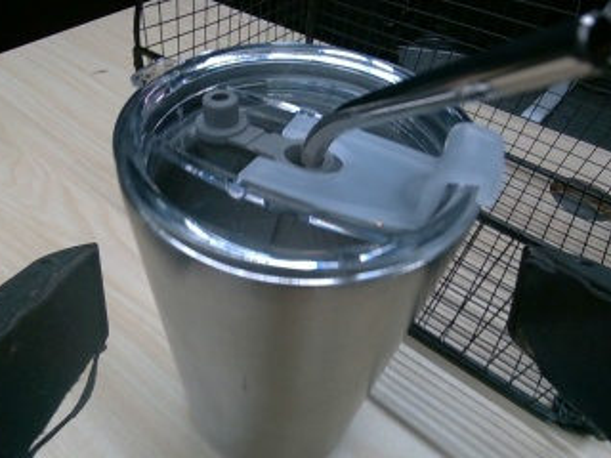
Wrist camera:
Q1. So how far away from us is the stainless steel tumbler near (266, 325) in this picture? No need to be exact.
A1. 0.10 m

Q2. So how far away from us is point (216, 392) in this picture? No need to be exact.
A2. 0.14 m

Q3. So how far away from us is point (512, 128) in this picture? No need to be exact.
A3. 0.40 m

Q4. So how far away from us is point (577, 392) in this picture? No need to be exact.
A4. 0.07 m

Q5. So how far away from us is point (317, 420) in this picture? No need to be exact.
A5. 0.14 m

